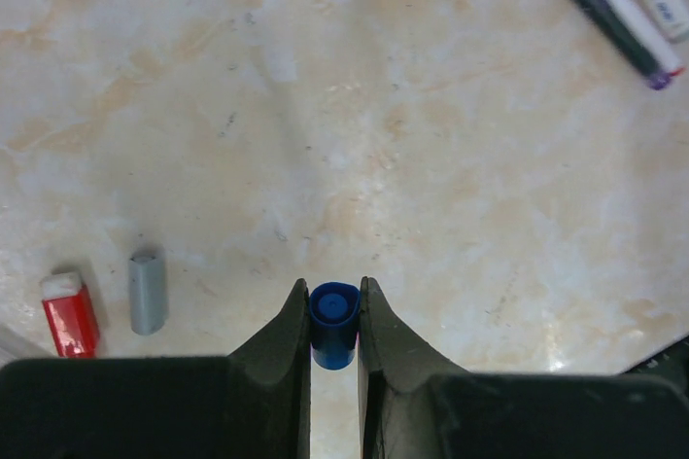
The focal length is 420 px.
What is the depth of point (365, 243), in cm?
19.9
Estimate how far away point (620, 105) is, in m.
0.227
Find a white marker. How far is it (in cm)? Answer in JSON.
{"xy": [663, 55], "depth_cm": 21.8}
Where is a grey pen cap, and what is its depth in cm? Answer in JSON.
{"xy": [148, 272], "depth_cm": 16.3}
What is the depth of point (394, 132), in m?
0.190
